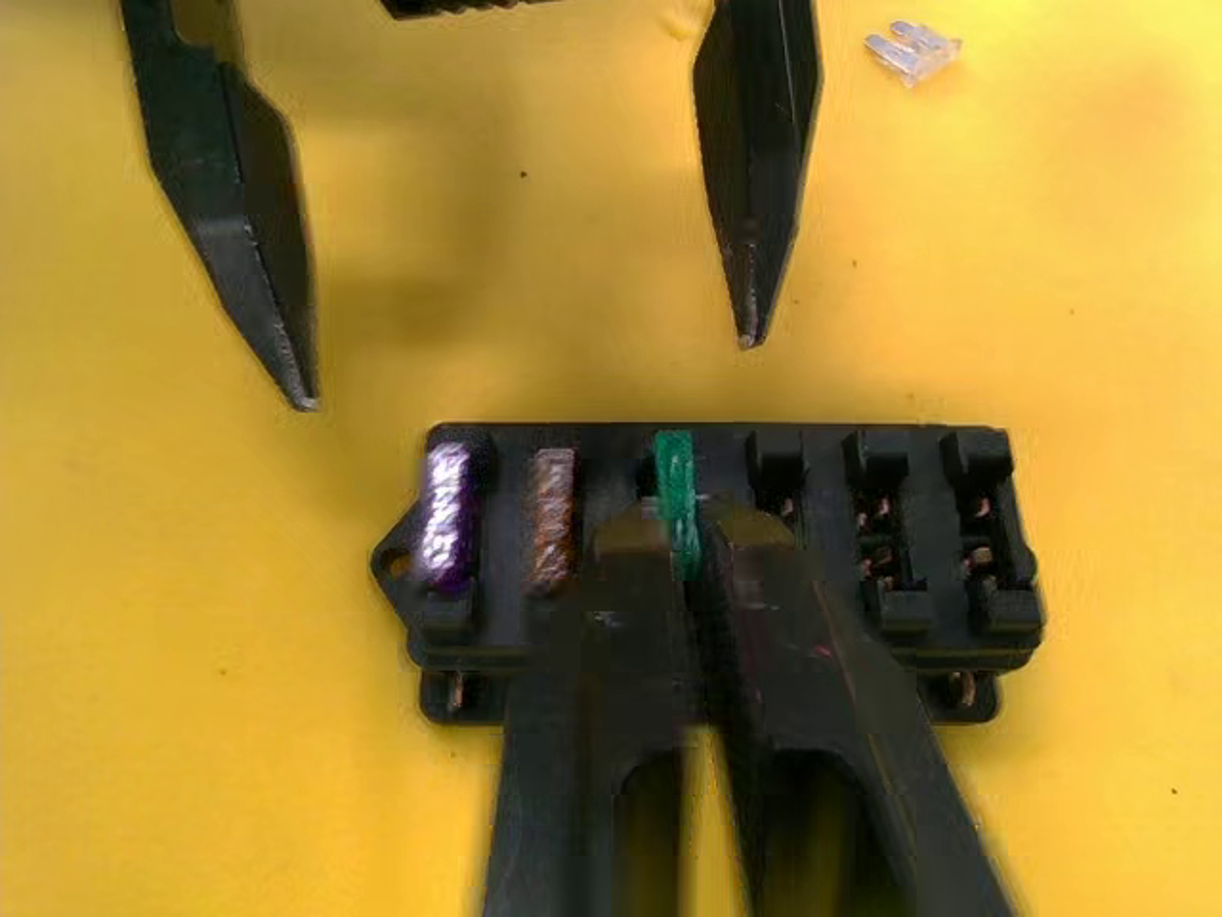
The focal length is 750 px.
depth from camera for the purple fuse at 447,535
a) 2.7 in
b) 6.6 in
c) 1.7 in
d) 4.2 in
d) 4.2 in
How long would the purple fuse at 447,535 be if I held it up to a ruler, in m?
0.022 m
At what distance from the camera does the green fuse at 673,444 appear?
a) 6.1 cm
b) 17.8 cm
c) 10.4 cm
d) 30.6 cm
c) 10.4 cm
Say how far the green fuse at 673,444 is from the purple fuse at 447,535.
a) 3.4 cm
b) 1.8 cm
a) 3.4 cm
